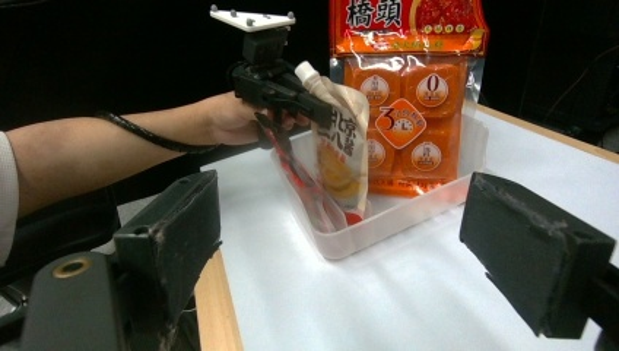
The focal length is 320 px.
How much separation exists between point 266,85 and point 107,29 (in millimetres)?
781

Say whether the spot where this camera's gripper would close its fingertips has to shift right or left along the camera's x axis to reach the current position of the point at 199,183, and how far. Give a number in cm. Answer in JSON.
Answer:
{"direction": "left", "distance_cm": 3.8}

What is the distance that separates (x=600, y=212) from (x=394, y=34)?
30.4cm

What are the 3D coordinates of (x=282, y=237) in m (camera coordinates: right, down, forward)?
(-0.033, 0.079, 0.402)

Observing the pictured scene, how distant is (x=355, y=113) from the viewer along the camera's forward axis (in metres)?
0.28

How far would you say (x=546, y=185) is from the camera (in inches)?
15.48

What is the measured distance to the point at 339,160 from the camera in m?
0.33

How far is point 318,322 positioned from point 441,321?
110 mm

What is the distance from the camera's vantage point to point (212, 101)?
0.41 m

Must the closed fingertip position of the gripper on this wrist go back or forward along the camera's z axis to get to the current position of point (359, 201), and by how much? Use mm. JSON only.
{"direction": "forward", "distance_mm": 226}

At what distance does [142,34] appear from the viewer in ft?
2.90

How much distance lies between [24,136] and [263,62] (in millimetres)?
293

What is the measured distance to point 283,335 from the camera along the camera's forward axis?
0.968 ft

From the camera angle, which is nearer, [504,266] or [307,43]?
[504,266]

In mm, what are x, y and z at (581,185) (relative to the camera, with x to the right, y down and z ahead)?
(331, 12, 382)

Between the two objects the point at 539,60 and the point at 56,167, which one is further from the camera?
the point at 539,60

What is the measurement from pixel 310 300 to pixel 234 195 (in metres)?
0.23

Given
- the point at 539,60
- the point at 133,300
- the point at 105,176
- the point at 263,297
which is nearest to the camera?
the point at 133,300

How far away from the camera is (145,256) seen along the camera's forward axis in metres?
0.06

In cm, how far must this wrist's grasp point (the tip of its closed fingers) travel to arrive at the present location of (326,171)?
24.1

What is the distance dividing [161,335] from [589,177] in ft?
1.64

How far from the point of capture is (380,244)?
36.3 centimetres

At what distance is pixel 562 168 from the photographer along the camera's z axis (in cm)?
41.2

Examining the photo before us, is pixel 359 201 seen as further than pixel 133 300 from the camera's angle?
Yes

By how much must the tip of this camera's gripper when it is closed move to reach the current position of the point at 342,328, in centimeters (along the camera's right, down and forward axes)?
(2.2, 13.4, 17.9)

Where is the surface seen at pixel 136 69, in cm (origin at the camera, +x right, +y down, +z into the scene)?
(-50.5, -30.9, 92.4)

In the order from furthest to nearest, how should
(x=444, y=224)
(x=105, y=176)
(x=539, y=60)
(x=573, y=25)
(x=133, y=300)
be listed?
(x=539, y=60) > (x=573, y=25) > (x=105, y=176) > (x=444, y=224) > (x=133, y=300)
